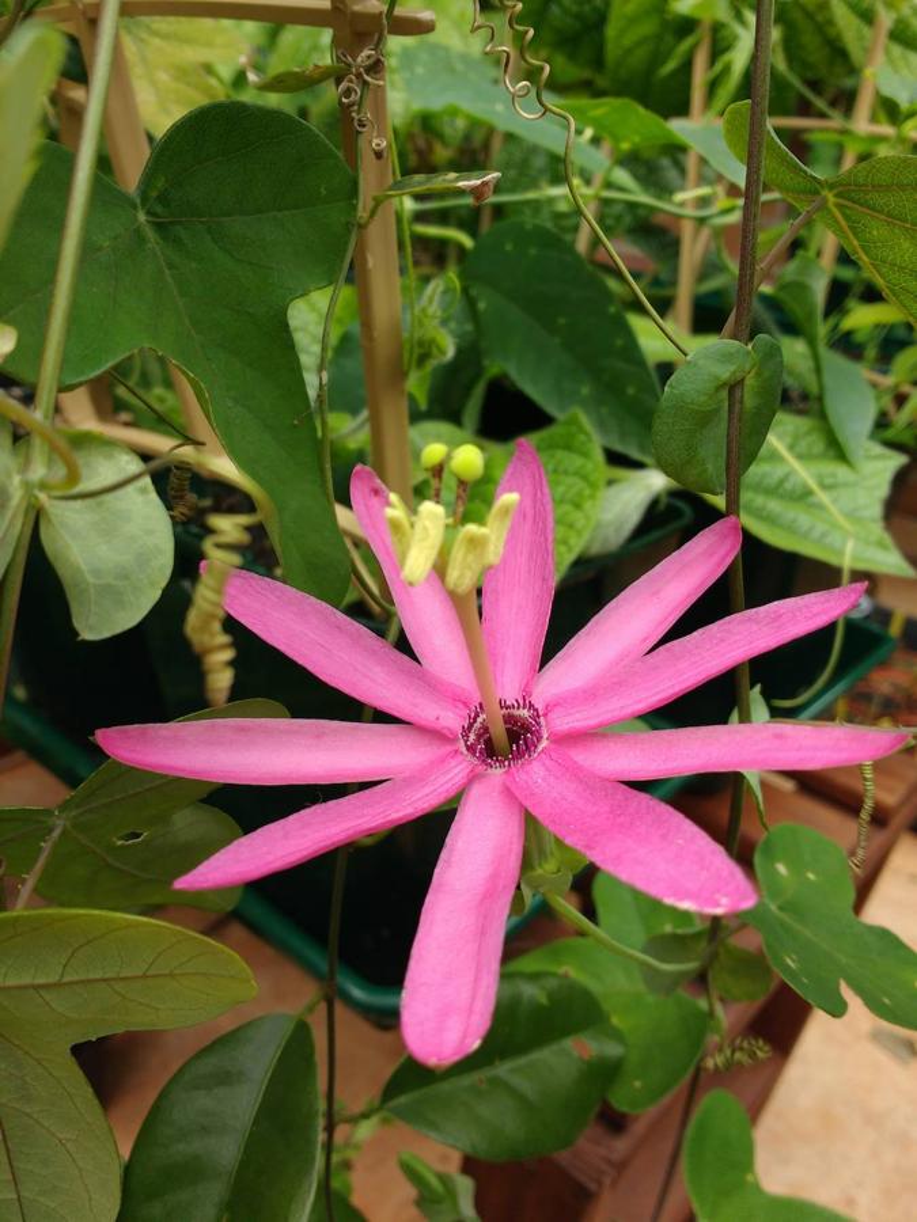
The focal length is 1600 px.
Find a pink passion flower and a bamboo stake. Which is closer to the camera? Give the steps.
Pink passion flower: at (537, 736), depth ≈ 19.8 cm
Bamboo stake: at (692, 185), depth ≈ 41.2 cm
Depths: 19.8 < 41.2
Closer: pink passion flower
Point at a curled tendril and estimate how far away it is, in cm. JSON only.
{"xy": [212, 603], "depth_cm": 22.8}
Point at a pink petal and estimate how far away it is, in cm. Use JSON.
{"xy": [275, 750], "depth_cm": 18.7}
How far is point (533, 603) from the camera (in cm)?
20.9
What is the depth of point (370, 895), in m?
0.328
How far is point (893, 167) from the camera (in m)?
0.207
